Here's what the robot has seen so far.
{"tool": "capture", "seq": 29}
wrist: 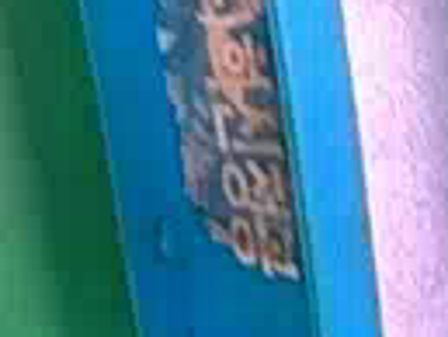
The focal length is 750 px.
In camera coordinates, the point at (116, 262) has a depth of 28 cm.
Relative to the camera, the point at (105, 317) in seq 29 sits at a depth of 28 cm.
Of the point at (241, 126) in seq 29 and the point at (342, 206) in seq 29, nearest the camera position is the point at (342, 206) in seq 29.
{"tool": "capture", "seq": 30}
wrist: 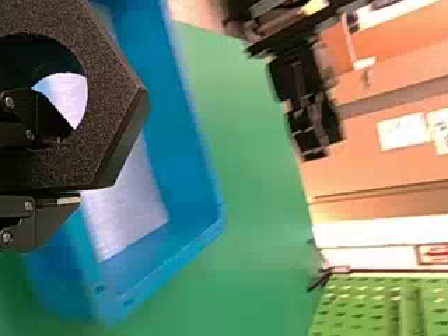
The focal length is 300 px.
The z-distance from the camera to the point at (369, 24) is 211 cm.
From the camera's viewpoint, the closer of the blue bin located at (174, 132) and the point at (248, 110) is the blue bin located at (174, 132).
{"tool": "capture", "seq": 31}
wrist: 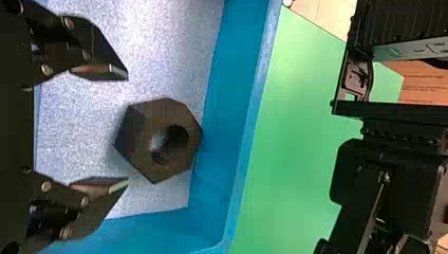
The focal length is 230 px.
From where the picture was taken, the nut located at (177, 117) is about 28 cm away.
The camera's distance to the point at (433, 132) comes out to 12 cm.
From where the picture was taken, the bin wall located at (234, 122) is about 28 cm away.
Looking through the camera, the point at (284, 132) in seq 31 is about 47 cm away.
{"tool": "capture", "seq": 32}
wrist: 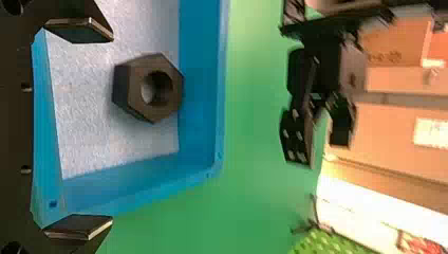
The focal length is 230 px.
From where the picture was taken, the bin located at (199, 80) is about 36 cm away.
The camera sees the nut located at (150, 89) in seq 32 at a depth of 36 cm.
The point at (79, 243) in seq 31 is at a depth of 24 cm.
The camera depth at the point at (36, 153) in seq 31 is 23 cm.
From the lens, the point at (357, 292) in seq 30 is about 101 cm away.
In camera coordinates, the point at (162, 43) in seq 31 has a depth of 28 cm.
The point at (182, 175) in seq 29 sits 26 cm from the camera.
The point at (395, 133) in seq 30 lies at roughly 214 cm from the camera.
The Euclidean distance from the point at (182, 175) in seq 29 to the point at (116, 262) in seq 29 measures 4 cm.
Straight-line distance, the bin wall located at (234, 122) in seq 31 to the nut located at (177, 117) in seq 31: 7 cm.
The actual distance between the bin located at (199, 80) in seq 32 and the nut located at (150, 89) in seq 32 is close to 8 cm.
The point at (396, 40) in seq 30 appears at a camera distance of 206 cm.
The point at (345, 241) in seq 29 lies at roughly 20 cm from the camera.
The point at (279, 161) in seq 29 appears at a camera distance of 22 cm.
